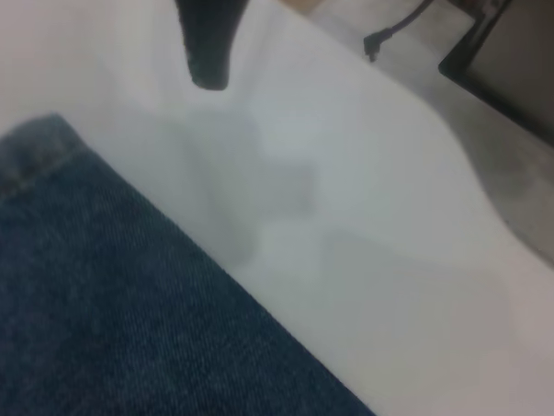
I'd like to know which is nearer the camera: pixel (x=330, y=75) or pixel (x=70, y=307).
Pixel (x=70, y=307)
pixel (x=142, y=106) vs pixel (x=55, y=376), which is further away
Pixel (x=142, y=106)
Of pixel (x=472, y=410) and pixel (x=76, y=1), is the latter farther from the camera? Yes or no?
Yes
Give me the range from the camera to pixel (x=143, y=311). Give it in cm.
Approximately 17.5 centimetres
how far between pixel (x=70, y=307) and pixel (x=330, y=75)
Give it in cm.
Approximately 12.4 centimetres
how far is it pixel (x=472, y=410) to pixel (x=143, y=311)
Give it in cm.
Approximately 10.3 centimetres
